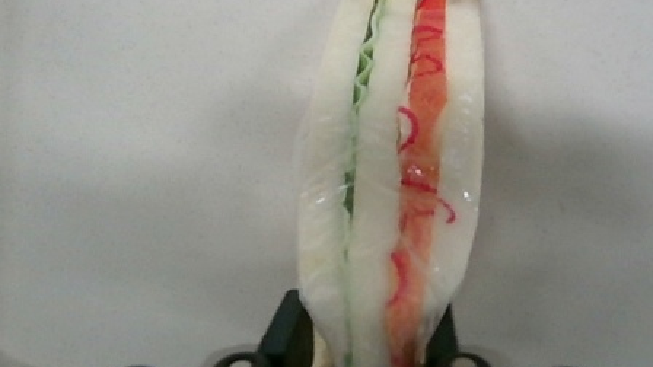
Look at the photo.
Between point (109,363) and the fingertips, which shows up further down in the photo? point (109,363)
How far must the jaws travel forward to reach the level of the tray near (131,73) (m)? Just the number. 0.059
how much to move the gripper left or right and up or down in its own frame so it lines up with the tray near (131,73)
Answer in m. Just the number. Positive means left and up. [0.092, 0.068]
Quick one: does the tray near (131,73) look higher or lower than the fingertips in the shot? higher
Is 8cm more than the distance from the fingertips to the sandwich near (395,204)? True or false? true
